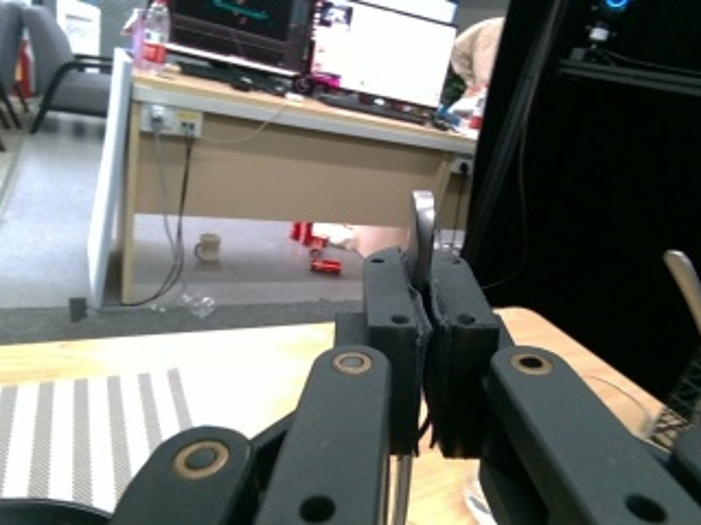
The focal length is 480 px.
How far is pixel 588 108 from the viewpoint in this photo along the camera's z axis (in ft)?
4.611

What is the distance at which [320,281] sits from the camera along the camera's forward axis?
212.7cm

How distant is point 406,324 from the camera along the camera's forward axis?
8.1 centimetres

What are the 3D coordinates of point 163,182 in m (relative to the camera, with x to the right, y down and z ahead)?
(-0.577, -0.247, 1.491)

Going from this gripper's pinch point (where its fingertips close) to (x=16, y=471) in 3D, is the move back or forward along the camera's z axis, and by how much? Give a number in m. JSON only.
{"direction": "forward", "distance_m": 0.187}

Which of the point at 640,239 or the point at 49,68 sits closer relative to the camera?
the point at 640,239

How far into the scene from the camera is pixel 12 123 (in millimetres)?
3121

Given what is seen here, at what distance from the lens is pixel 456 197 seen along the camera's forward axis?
2045 millimetres

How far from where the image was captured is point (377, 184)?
1.870 metres

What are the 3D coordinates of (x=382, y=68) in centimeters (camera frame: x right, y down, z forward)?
(13.8, -83.0, 202.8)

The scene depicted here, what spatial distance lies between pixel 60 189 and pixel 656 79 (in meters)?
2.562

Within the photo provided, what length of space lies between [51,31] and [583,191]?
132.12 inches

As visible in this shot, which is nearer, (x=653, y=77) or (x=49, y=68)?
(x=653, y=77)

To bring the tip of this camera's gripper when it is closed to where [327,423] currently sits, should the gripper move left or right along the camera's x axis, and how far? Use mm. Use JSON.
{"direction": "left", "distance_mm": 17}

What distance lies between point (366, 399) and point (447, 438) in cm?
2.7

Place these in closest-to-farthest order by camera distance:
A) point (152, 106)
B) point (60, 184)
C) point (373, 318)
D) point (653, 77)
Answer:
point (373, 318)
point (653, 77)
point (152, 106)
point (60, 184)

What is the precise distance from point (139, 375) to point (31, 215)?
2.098 meters

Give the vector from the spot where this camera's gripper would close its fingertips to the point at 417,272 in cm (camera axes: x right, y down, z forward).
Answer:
(0.0, -0.5, -1.6)

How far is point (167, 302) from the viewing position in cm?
170.8

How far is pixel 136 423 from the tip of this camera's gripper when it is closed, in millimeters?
314

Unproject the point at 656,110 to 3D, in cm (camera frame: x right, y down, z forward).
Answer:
(81.4, -40.5, 122.4)

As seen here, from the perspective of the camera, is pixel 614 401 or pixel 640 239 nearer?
pixel 614 401

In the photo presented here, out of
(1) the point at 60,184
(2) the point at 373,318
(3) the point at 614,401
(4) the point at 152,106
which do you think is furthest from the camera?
(1) the point at 60,184

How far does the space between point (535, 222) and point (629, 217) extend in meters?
0.303

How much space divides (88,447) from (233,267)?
1764 millimetres

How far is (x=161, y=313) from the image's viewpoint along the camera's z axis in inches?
64.45

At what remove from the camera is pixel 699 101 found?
1.127 metres
